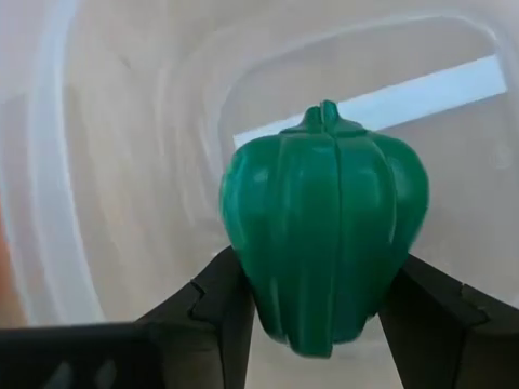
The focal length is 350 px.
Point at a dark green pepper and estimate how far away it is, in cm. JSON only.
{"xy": [325, 220], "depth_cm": 7.1}
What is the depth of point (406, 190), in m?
0.074
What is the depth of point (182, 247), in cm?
12.3
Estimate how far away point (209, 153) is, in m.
0.120
